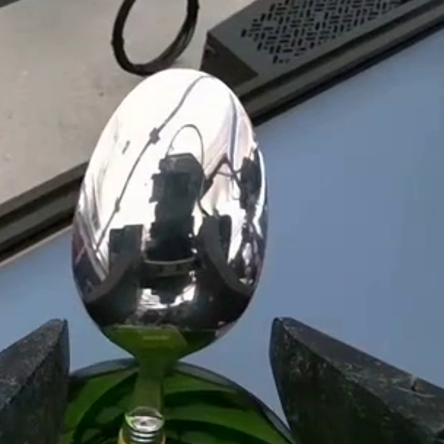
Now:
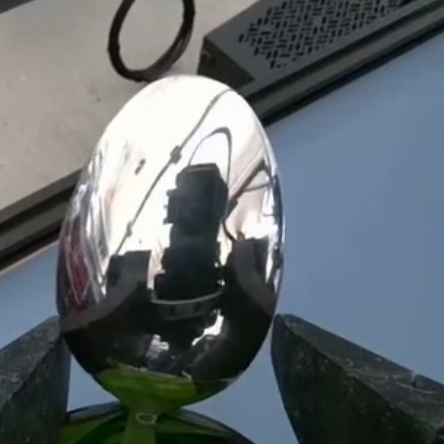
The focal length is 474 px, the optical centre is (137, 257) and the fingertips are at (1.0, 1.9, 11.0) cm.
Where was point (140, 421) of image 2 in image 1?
[147, 374]
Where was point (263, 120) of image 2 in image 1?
[264, 114]
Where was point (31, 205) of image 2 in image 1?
[38, 195]
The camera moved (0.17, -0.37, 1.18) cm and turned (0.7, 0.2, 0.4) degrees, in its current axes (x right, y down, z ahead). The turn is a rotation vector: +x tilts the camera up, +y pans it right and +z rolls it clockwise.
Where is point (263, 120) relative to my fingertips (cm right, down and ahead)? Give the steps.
In image 1: (264, 114)
Lens distortion: small
Corrected for the turn = (264, 114) rotated by (-0.7, -0.2, -0.4) degrees = (261, 120)
Disparity in x = 261 − 263 = -2 px, too small to triangulate
Depth ≈ 26.8 cm
Right of the camera = (x − centre x) × depth / focal length = (263 − 137) × 26.8 / 474 = 7.1 cm
Down from the camera = (y − centre y) × depth / focal length = (120 − 257) × 26.8 / 474 = -7.7 cm
Offset = (right, down, depth) − fingertips = (7.1, -7.7, 26.8) − (1.0, 1.9, 11.0) = (6.1, -9.6, 15.8) cm
Between the fingers? no
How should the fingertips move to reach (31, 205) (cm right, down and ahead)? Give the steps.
In image 1: (38, 195)
Lens distortion: small
Corrected for the turn = (38, 195) rotated by (-0.7, -0.2, -0.4) degrees = (36, 202)
Disparity in x = 36 − 31 = 5 px, too small to triangulate
Depth ≈ 22.4 cm
Right of the camera = (x − centre x) × depth / focal length = (31 − 137) × 22.4 / 474 = -5.0 cm
Down from the camera = (y − centre y) × depth / focal length = (205 − 257) × 22.4 / 474 = -2.5 cm
Offset = (right, down, depth) − fingertips = (-5.0, -2.5, 22.4) − (1.0, 1.9, 11.0) = (-6.0, -4.4, 11.4) cm
Between the fingers? no
